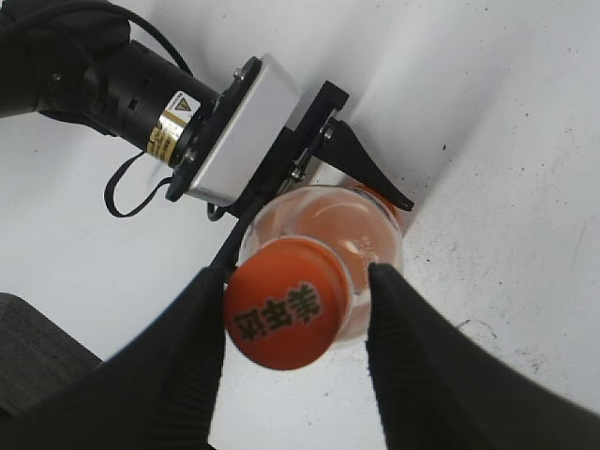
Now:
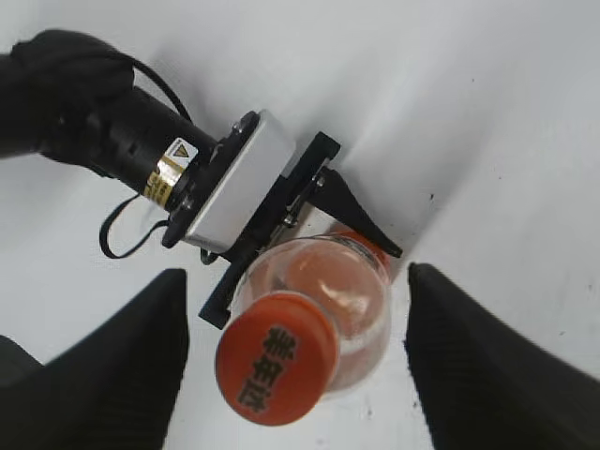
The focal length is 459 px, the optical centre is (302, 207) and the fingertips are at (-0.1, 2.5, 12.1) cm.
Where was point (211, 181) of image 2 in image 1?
[214, 132]
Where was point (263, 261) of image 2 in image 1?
[270, 209]
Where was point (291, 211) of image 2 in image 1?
[298, 165]
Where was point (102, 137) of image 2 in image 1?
[101, 93]
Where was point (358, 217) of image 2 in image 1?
[368, 169]
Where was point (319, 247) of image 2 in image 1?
[328, 194]
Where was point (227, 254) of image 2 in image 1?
[233, 208]
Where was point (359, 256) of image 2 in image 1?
[372, 205]
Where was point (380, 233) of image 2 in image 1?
[391, 187]
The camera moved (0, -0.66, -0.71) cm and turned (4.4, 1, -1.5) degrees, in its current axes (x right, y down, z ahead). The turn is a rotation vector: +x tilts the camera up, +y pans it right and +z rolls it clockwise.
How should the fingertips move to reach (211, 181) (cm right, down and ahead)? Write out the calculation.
In image 1: (214, 132)
Lens distortion: small
Corrected for the turn = (214, 132) rotated by (-4.4, -1, 1.5) degrees = (208, 165)
Disparity in y = 165 - 181 = -16 px
Pixels from centre = 165 - 207 = -42 px
Depth = (focal length × move down - pixels from centre × move ahead) / disparity = (459 × (-0.66) - (-42) × (-0.71)) / (-16) = (-302.94 - 29.82) / (-16) = -332.76 / (-16) = 20.8 cm
Right of the camera = (x - centre x) × depth / focal length = (211 - 302) × 20.8 / 459 = -4.1 cm
Down from the camera = (y - centre y) × depth / focal length = (181 - 207) × 20.8 / 459 = -1.2 cm
From the fingertips = (right, down, depth) - fingertips = (-4.1, -1.2, 20.8) - (-0.1, 2.5, 12.1) = (-4.0, -3.7, 8.7) cm
If I closed now, would that point be between the fingertips? no
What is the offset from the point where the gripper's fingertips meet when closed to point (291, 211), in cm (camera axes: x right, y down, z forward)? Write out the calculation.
In image 1: (298, 165)
Lens distortion: small
Corrected for the turn = (298, 165) rotated by (-4.4, -1, 1.5) degrees = (291, 200)
Disparity in y = 200 - 211 = -11 px
Pixels from centre = 200 - 207 = -7 px
Depth = (focal length × move down - pixels from centre × move ahead) / disparity = (459 × (-0.66) - (-7) × (-0.71)) / (-11) = (-302.94 - 4.97) / (-11) = -307.91 / (-11) = 28.0 cm
Right of the camera = (x - centre x) × depth / focal length = (291 - 302) × 28.0 / 459 = -0.7 cm
Down from the camera = (y - centre y) × depth / focal length = (211 - 207) × 28.0 / 459 = 0.2 cm
From the fingertips = (right, down, depth) - fingertips = (-0.7, 0.2, 28.0) - (-0.1, 2.5, 12.1) = (-0.6, -2.3, 15.9) cm
If I closed now, would that point be between the fingertips? no
